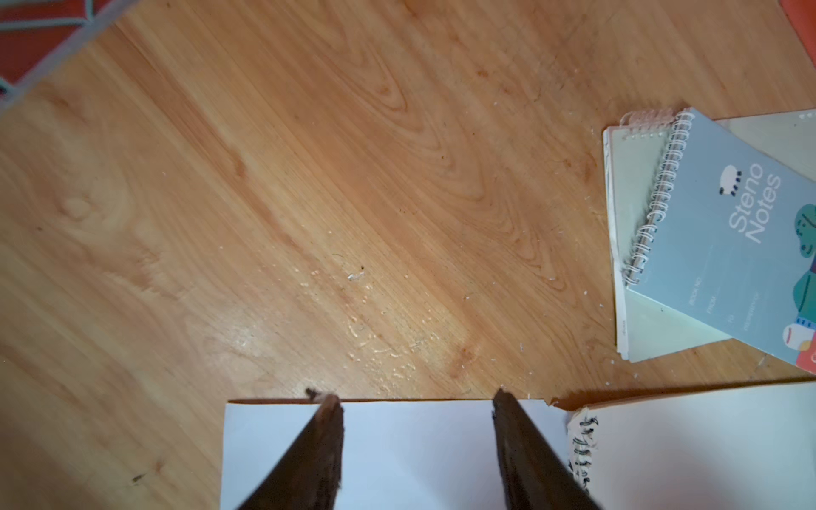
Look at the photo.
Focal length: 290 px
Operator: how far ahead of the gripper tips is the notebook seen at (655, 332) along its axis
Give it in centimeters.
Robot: 12.8 centimetres
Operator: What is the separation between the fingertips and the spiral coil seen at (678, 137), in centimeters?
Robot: 30.8 centimetres
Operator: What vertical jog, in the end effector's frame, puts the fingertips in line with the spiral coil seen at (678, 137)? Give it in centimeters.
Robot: 5.7 centimetres up
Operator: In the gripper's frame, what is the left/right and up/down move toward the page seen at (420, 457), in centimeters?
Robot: 0.8 centimetres to the right / 14.9 centimetres down
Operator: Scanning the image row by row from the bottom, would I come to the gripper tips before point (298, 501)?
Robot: no
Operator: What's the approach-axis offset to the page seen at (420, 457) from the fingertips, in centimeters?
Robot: 6.7 centimetres
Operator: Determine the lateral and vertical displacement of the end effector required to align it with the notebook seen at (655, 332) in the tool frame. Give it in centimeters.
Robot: 21.3 centimetres to the right / 8.6 centimetres down
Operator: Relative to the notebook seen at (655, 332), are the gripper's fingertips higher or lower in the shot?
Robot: lower
